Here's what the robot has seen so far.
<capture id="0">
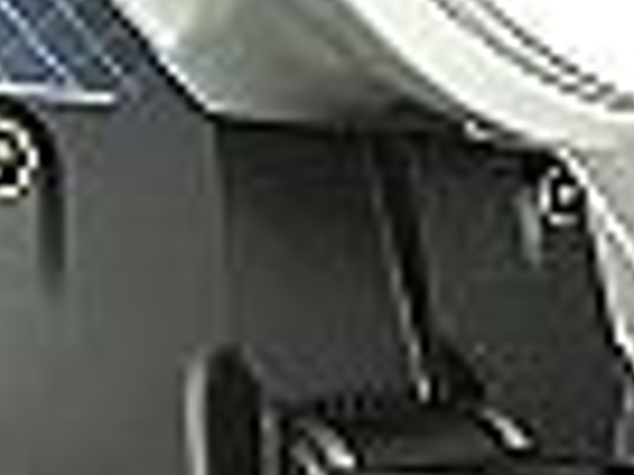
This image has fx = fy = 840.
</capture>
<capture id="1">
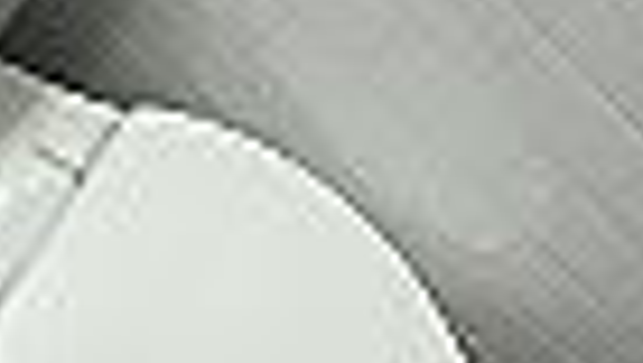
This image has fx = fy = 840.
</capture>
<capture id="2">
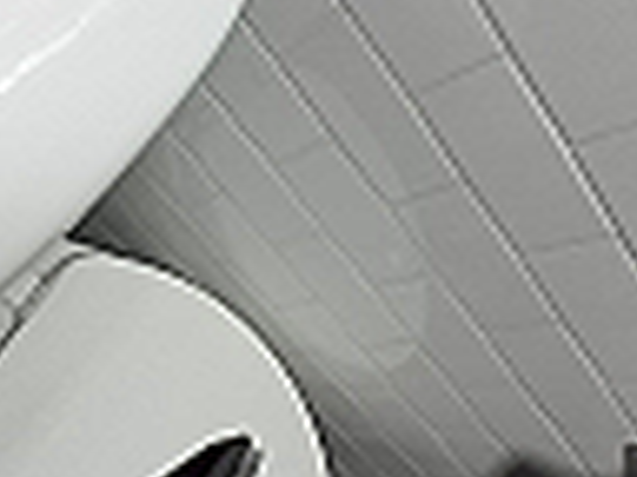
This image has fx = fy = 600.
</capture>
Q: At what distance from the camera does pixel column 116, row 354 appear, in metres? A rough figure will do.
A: Approximately 0.58 metres
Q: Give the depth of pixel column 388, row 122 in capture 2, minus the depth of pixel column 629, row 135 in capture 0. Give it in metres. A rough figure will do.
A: -0.25 metres
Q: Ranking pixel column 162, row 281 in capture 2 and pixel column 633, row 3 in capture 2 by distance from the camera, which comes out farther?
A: Pixel column 162, row 281 in capture 2
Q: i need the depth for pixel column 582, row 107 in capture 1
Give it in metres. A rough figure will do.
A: Approximately 0.66 metres
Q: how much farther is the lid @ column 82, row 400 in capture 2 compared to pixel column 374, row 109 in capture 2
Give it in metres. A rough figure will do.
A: Approximately 0.11 metres
